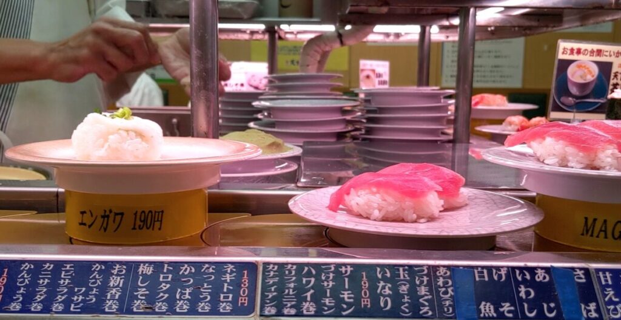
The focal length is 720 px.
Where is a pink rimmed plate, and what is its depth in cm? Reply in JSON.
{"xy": [443, 225], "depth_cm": 41.2}
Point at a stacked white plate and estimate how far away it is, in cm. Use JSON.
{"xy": [307, 119], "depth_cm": 98.3}
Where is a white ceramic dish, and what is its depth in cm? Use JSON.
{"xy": [140, 174], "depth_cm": 41.3}
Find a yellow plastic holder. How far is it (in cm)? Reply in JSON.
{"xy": [134, 216], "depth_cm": 42.7}
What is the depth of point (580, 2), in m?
0.706
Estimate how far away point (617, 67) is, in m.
0.865
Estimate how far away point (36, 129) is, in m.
1.022
